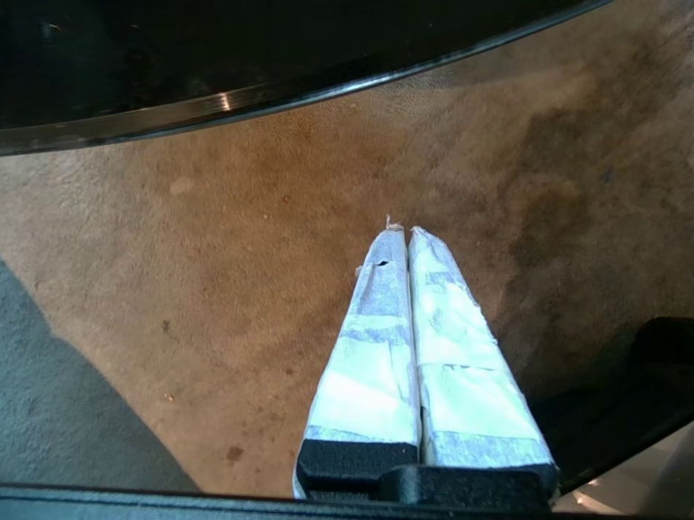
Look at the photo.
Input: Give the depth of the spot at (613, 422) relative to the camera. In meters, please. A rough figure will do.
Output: 0.36
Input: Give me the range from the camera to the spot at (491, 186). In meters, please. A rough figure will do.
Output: 0.53
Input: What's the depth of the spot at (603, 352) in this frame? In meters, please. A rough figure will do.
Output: 0.56
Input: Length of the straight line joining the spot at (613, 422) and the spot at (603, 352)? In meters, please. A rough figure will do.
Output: 0.23
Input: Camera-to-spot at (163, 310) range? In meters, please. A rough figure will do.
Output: 0.59
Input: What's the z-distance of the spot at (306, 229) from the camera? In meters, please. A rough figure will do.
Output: 0.56
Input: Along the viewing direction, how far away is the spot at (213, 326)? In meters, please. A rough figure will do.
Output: 0.59
